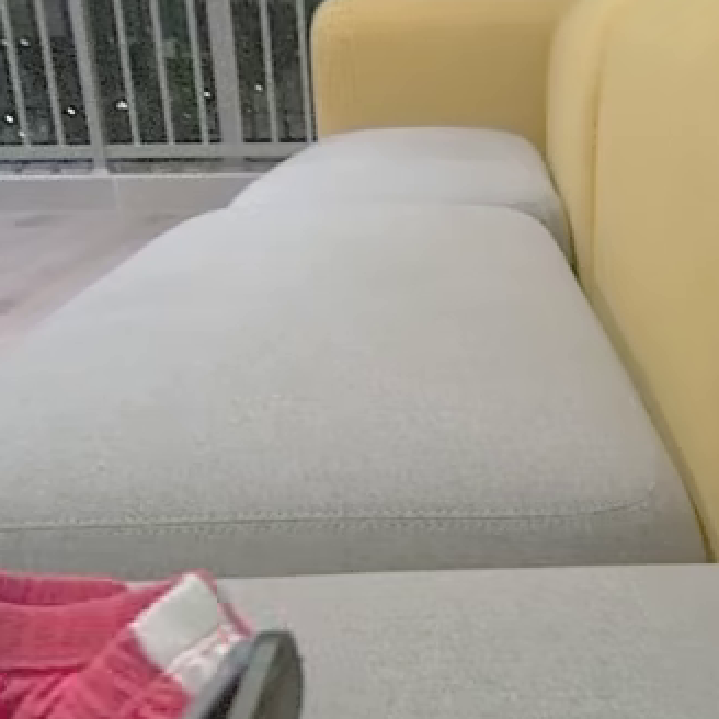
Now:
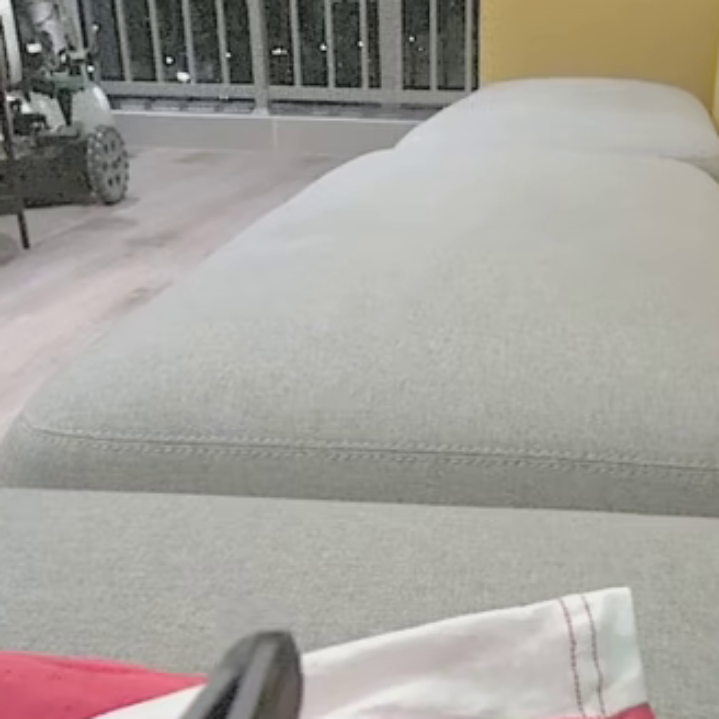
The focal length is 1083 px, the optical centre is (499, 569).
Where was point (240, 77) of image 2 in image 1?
[75, 138]
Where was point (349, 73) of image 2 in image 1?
[188, 128]
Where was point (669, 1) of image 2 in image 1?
[495, 49]
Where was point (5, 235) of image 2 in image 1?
out of view
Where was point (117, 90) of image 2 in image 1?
out of view
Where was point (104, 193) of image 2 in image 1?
out of view
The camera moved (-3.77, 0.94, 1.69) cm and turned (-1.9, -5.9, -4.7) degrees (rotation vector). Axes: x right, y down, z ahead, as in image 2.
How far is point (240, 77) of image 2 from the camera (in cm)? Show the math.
In image 1: (75, 138)
Lens distortion: small
Corrected for the turn = (75, 138) rotated by (1.9, 5.9, 4.7) degrees = (231, 82)
Shift in x = 231 - 240 = -9 px, too small to triangulate
Estimated depth ≈ 395.7 cm
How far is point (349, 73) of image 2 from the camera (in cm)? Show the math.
In image 1: (188, 128)
Lens distortion: small
Corrected for the turn = (188, 128) rotated by (1.9, 5.9, 4.7) degrees = (340, 76)
Shift in x = 340 - 349 = -9 px, too small to triangulate
Estimated depth ≈ 388.3 cm
